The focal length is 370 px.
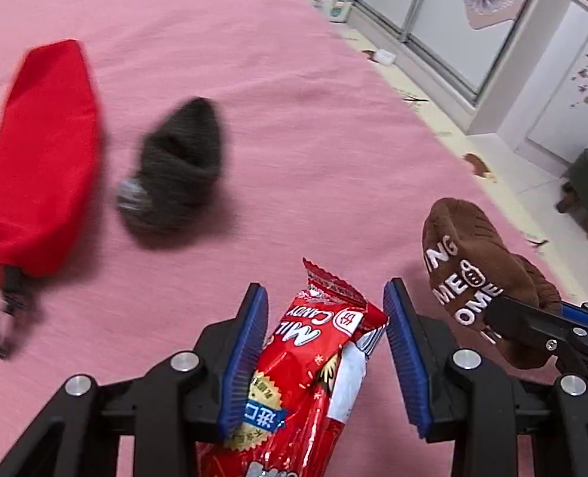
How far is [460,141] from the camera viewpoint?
1.27m

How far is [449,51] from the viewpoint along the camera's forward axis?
4.256ft

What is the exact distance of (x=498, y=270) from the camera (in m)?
0.15

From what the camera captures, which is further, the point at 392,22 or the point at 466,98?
the point at 392,22

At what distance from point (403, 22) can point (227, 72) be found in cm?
152.3

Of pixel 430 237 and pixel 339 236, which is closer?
pixel 430 237

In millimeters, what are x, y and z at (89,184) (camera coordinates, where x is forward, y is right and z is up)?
(179, -114, 27)

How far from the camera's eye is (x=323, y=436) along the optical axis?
0.299 feet

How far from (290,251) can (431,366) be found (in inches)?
5.73

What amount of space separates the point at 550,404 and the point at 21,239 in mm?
204

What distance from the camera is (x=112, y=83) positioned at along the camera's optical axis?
10.98 inches

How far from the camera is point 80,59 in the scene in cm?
22.1

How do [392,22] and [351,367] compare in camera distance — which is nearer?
[351,367]

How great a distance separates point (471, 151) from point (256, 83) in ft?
3.88

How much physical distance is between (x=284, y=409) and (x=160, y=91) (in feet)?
0.92

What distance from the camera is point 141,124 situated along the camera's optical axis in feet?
0.84

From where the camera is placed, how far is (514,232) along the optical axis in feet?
0.92

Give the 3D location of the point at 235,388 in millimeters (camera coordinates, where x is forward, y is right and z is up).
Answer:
(81, -14, -36)

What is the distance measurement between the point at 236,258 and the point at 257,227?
1.02 inches

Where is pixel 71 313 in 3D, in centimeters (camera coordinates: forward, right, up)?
(16.5, -11.7, -4.2)

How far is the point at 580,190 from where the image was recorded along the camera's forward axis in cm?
106.4

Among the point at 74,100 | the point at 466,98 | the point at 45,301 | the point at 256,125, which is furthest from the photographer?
the point at 466,98

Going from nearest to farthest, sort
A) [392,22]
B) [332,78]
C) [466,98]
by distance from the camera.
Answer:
[332,78] → [466,98] → [392,22]
